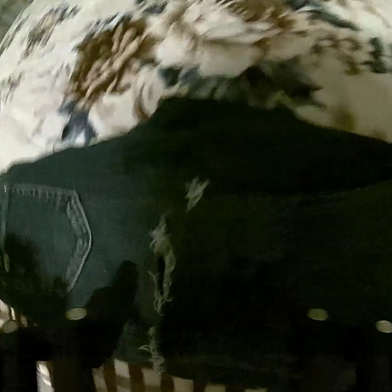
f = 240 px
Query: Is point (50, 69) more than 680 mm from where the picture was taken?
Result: No
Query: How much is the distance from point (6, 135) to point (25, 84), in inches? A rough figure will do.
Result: Close to 5 in.
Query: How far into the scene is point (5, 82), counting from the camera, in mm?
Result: Roughly 508 mm from the viewpoint.
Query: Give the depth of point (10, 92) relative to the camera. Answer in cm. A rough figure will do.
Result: That's 46 cm.
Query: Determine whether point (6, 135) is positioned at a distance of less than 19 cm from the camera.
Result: No
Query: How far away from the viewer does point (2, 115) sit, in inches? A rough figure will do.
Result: Its depth is about 17 in.
